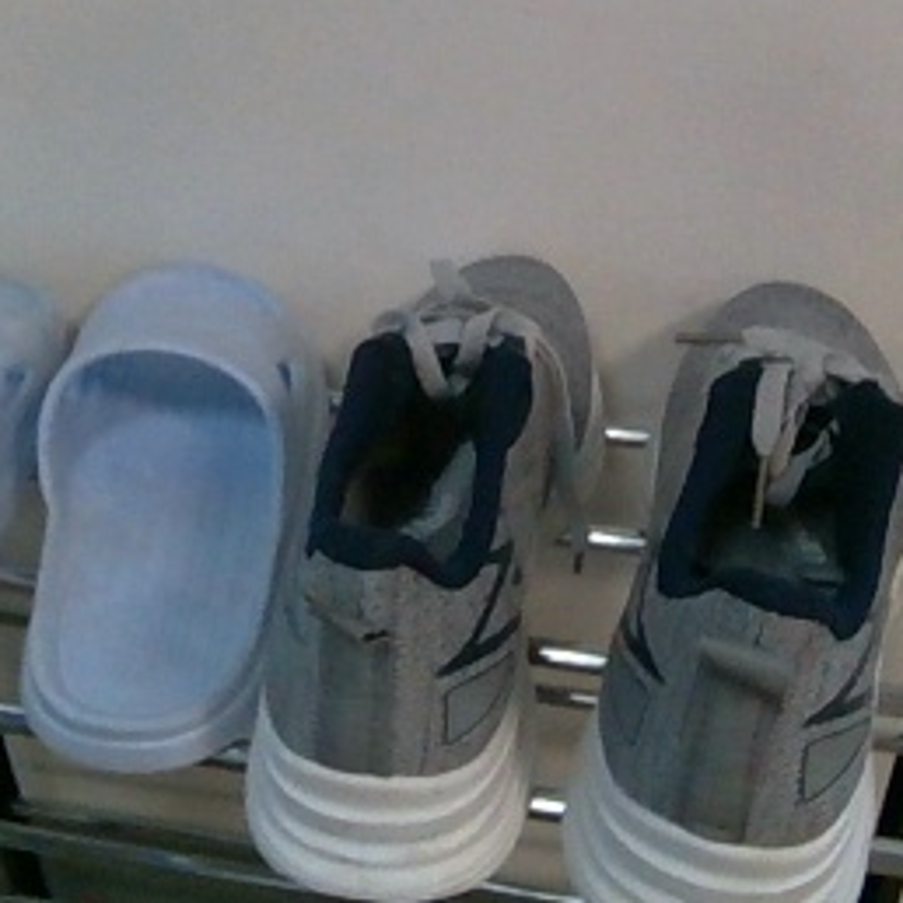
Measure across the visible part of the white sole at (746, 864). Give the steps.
Actual size ≈ 8.2 cm
Endpoints: (565, 835), (862, 883)
Size in pixels = √((862 − 565)² + (883 − 835)²) = 301 px
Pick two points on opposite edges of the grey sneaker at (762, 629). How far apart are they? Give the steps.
Actual size ≈ 6.4 cm
Endpoints: (630, 596), (877, 659)
Size in pixels = √((877 − 630)² + (659 − 596)²) = 255 px
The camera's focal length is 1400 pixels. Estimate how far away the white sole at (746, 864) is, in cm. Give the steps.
Depth = focal length × actual size ÷ size in pixels = 1400 × 8.2 ÷ 301 = 38.1 cm
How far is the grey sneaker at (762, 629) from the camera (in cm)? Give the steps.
Depth = focal length × actual size ÷ size in pixels = 1400 × 6.4 ÷ 255 = 35.1 cm
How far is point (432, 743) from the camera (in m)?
0.389
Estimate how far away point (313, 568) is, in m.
0.380
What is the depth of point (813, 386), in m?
0.376
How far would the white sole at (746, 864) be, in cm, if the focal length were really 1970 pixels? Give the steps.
Depth = focal length × actual size ÷ size in pixels = 1970 × 8.2 ÷ 301 = 53.7 cm
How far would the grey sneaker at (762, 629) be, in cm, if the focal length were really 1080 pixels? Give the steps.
Depth = focal length × actual size ÷ size in pixels = 1080 × 6.4 ÷ 255 = 27.1 cm
